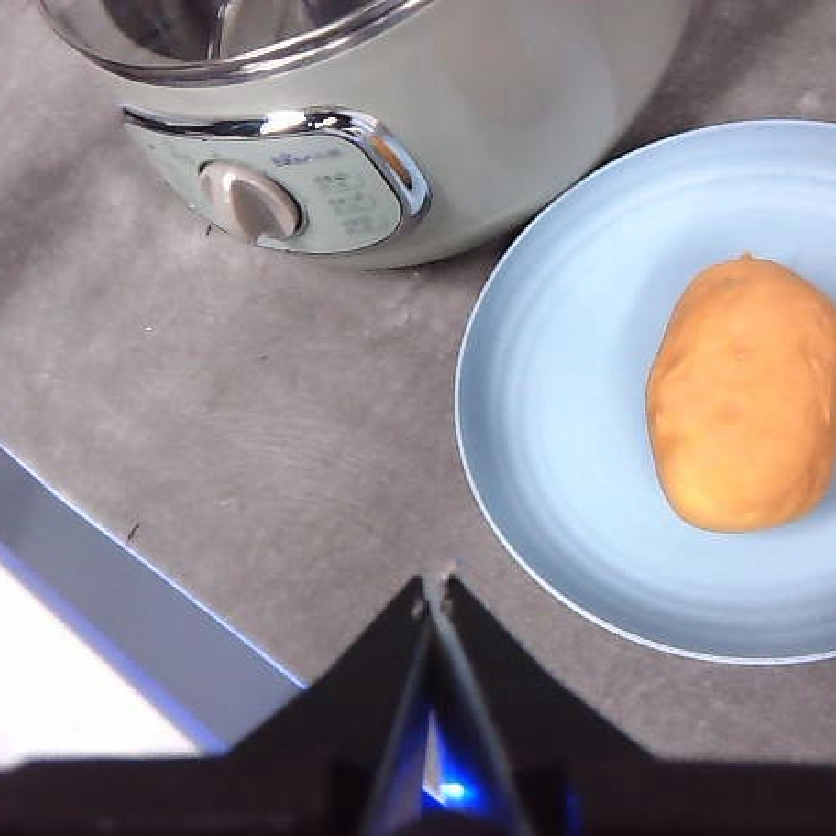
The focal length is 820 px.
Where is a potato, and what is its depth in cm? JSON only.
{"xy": [752, 371], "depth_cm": 24.9}
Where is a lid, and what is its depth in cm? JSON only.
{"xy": [149, 41], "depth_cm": 32.0}
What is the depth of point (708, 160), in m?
0.323
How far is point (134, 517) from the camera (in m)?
0.388
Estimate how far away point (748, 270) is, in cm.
26.9
